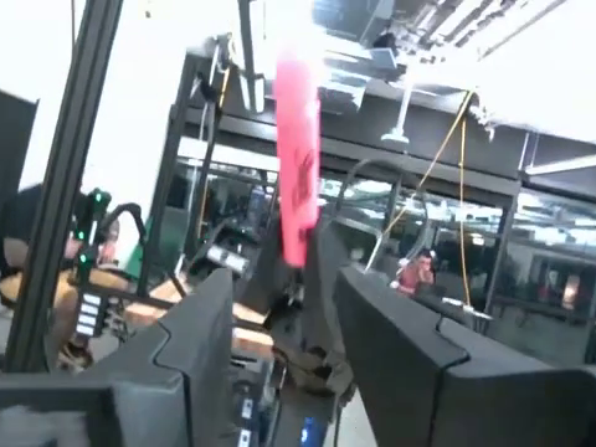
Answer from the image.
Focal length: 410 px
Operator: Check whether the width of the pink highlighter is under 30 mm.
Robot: Yes.
